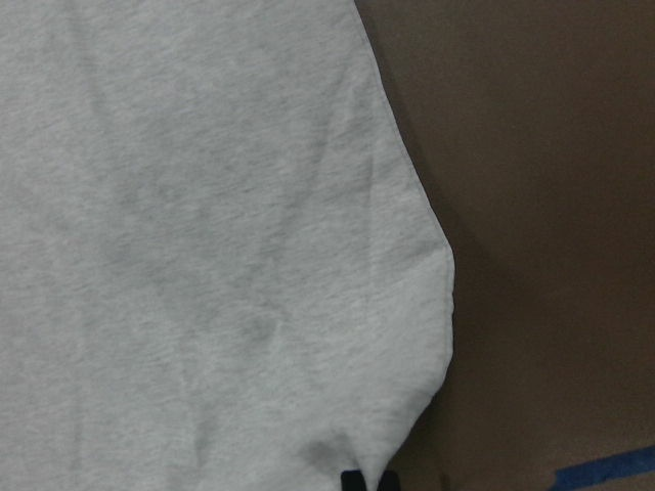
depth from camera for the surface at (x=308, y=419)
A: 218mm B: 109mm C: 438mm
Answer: A
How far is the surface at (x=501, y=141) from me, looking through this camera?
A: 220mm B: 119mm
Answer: A
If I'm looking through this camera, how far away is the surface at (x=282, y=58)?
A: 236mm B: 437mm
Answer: A
